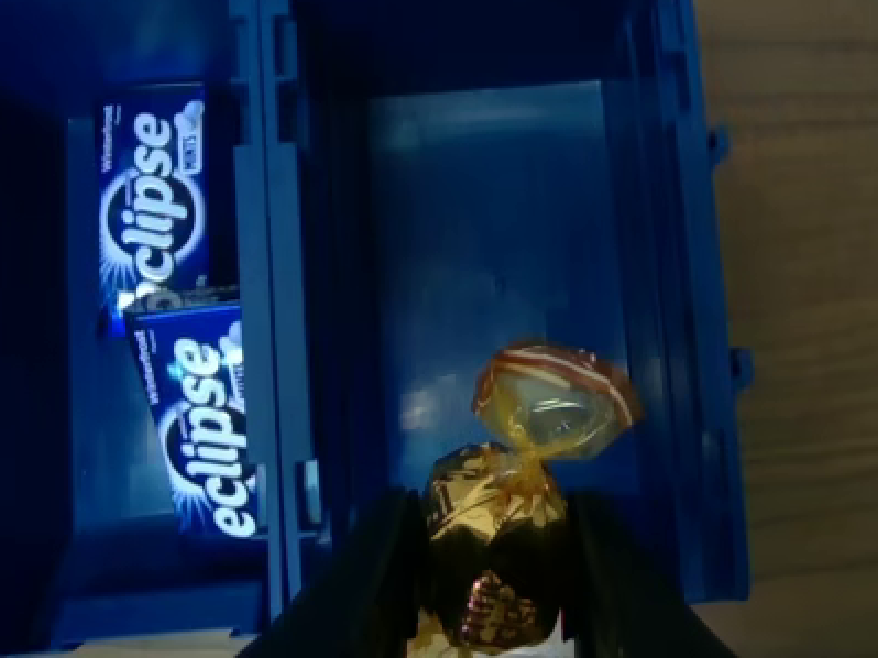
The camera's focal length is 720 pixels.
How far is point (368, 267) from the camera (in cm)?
22.5
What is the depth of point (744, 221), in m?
0.244
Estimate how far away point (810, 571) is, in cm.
23.2
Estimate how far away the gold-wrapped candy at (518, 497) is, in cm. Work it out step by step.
True span ~ 1.7 cm
Edge pixels: (437, 465), (563, 516)
Span in the image = sqrt((563 - 437)**2 + (516 - 465)**2) = 136 px
Distance from the camera = focal length * true span / span in the image = 720 * 1.7 / 136 = 9.0 cm
